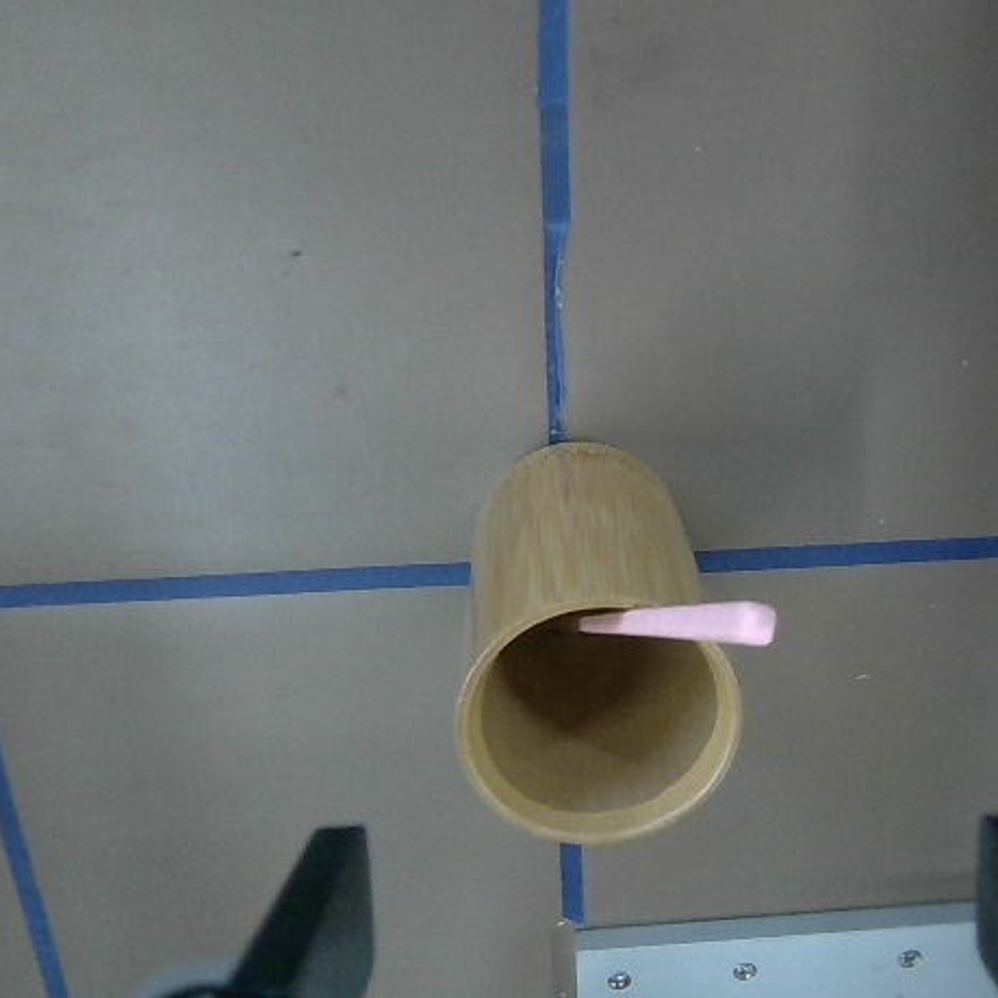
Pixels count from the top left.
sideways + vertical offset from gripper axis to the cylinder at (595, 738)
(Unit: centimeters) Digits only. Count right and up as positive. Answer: (-1.2, -4.3)
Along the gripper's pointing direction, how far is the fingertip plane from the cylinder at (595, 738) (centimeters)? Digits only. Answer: 16.6
